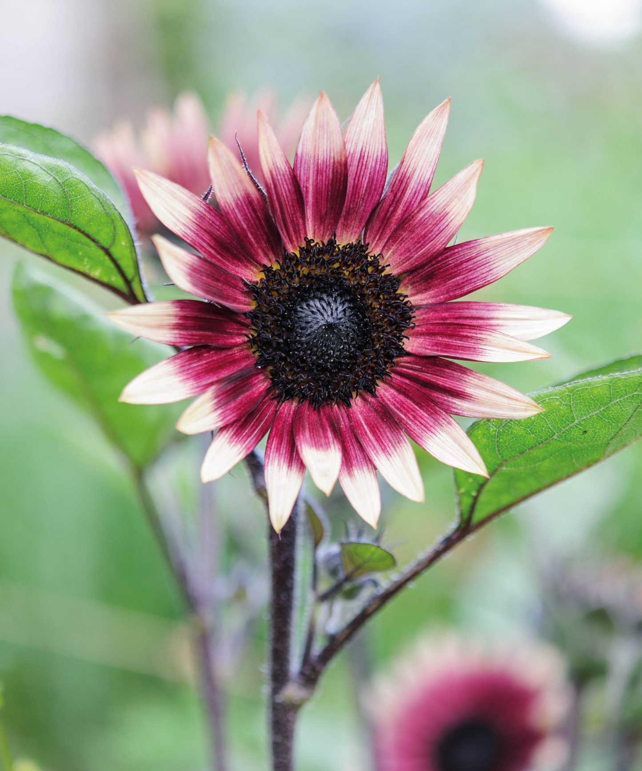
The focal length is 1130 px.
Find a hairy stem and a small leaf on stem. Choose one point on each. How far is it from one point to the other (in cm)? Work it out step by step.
Hairy stem: pixel (377, 604), depth ≈ 27.8 cm
Small leaf on stem: pixel (365, 559), depth ≈ 27.1 cm
Difference across the image ≈ 1.3 cm
Depth difference = 27.8 − 27.1 = 0.7 cm
Total distance = √(difference across the image² + depth difference²) = √(1.3² + 0.7²) = 1.5 cm
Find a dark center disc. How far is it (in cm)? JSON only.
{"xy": [328, 322], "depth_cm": 29.3}
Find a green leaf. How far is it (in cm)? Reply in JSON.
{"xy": [92, 362], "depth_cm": 34.1}
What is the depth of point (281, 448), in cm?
26.1
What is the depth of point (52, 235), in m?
0.269
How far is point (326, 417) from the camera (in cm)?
27.4
